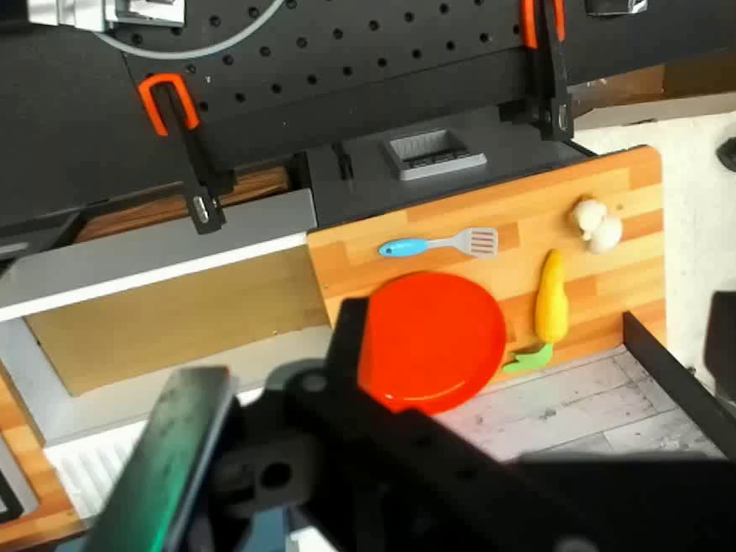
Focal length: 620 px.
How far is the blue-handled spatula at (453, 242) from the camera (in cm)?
71.6
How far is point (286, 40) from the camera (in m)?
0.426
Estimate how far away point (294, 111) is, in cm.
45.0
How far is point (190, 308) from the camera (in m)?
0.740
